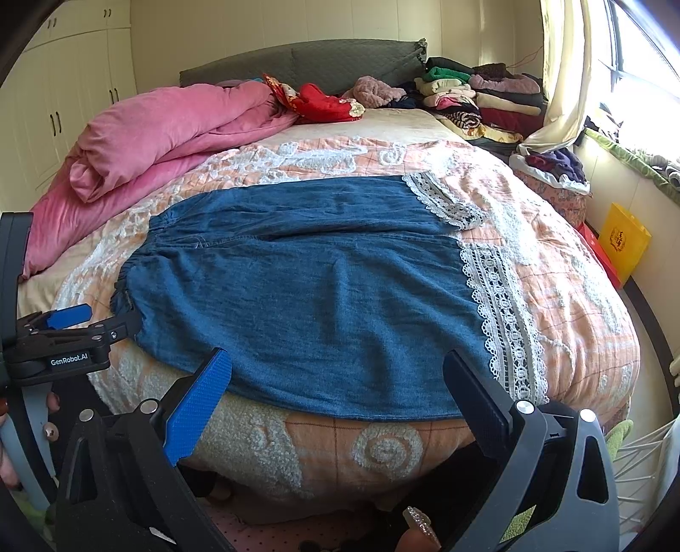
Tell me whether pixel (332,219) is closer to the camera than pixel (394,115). yes
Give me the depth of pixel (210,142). 26.6 inches or so.
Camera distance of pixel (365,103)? Roughly 56.1 inches.
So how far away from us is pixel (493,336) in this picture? Looks like 8.3 inches.
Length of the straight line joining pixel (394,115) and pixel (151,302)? It's about 55.7 inches.
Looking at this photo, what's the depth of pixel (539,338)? I'd estimate 8.0 inches.
